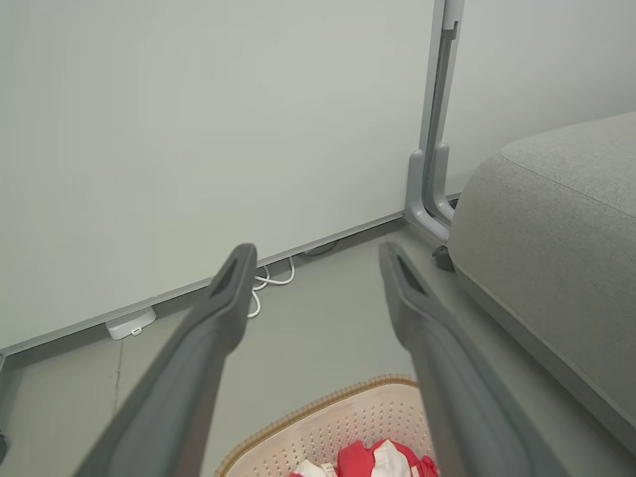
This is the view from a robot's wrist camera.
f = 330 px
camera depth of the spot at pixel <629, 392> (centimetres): 36.4
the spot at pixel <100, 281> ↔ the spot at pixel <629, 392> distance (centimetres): 83.0
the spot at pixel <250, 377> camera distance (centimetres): 61.7
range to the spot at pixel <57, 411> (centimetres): 58.6
